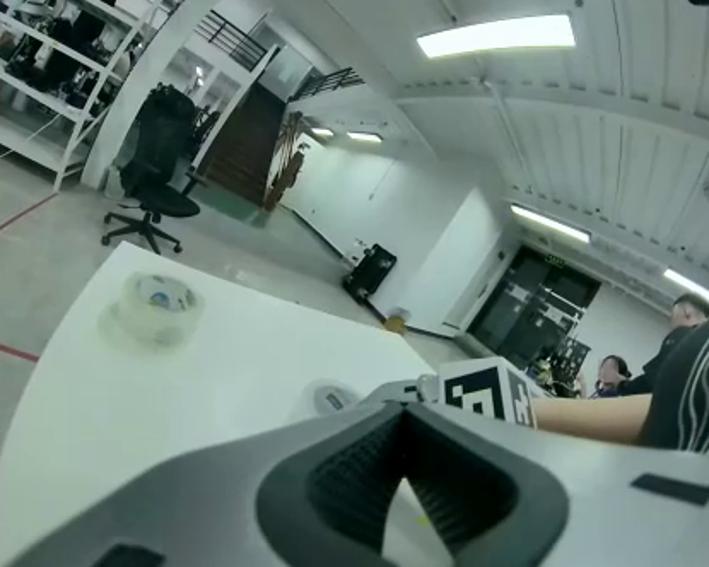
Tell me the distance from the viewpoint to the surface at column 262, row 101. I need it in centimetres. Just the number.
517.5
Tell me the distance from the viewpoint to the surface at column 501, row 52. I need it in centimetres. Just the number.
127.1
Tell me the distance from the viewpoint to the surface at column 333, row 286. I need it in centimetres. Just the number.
358.7
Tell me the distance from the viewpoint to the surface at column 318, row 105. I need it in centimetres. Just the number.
431.9
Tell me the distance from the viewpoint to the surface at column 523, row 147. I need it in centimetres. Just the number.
210.2
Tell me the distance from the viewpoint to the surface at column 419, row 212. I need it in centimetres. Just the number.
327.1
